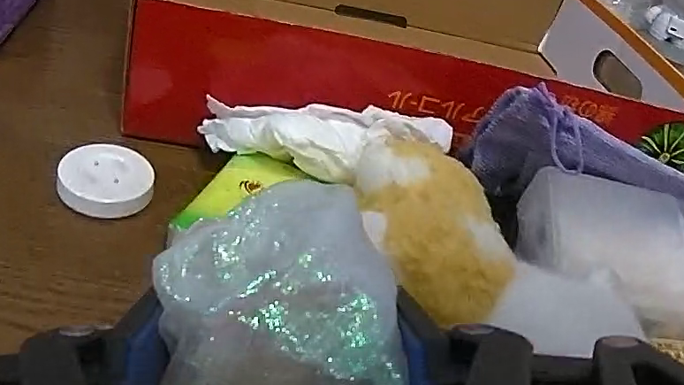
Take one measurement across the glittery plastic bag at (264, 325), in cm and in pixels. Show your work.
Real size ≈ 4.5 cm
Edges: (159, 318), (400, 335)
Apparent size = √((400 - 159)² + (335 - 318)²) = 242 px
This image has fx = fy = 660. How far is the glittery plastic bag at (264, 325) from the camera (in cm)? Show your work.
Depth = focal length × real size / apparent size = 660 × 4.5 / 242 = 12.3 cm
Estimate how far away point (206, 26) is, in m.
0.27
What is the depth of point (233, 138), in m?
0.27
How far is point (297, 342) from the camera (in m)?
0.12
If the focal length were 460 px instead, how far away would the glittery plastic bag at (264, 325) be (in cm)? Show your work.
Depth = focal length × real size / apparent size = 460 × 4.5 / 242 = 8.6 cm
